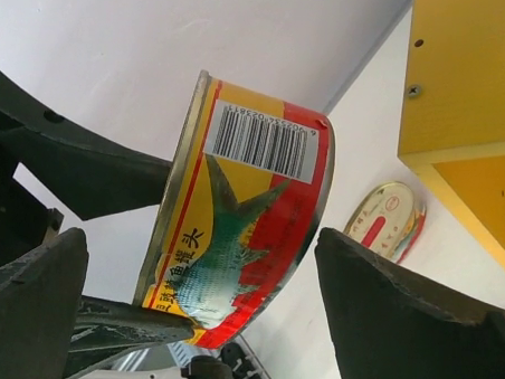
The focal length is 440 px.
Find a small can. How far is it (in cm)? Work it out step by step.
Location: (245, 197)
Opposite edges: (163, 196), (310, 242)
Size in pixels = sqrt((310 - 163)^2 + (242 - 196)^2) = 154 px
Actual size ≈ 4.5 cm
Distance = focal length * actual size / size in pixels = 440 * 4.5 / 154 = 12.9 cm
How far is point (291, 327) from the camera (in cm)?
62.4
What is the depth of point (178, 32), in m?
0.644
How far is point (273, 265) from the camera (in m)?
0.130
